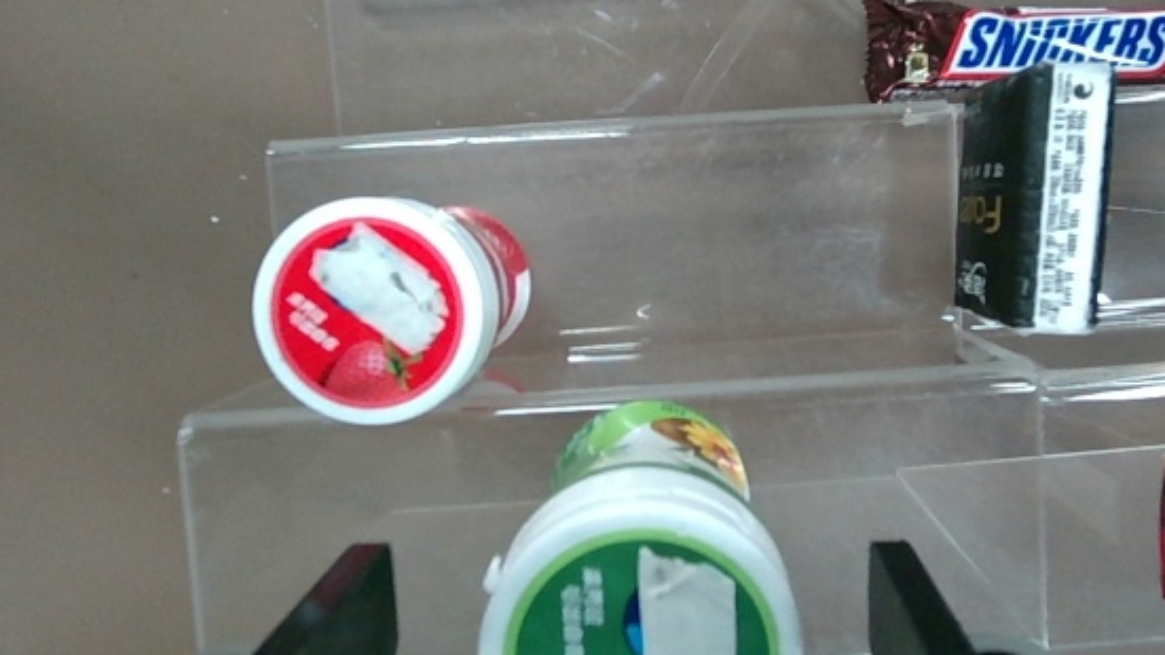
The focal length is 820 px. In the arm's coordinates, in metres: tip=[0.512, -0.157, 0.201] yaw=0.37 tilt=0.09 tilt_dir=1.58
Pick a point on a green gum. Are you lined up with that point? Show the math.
Green gum: at (639, 622)
Where the gripper would land: (635, 553)
Error right in the image ≈ 0.001 m
Error up in the image ≈ -0.003 m
Image right, in the arm's axes = (cos(yaw), sin(yaw)) = (cos(0.37), sin(0.37)) = (0.932, 0.362)
Image up, in the arm's axes = (-sin(yaw), cos(yaw)) = (-0.362, 0.932)
Move = error right · image right + error up · image up = 0.001 · (0.932, 0.362) + (-0.003) · (-0.362, 0.932) = (0.002, -0.002) m
Goal = tip + move = (0.512, -0.157) + (0.002, -0.002) = (0.514, -0.159) m
Length of the move = √(0.002² + (-0.002)²) = 0.003 m
Lined up (within 0.02 m)? 0.003 < 0.02, so yes
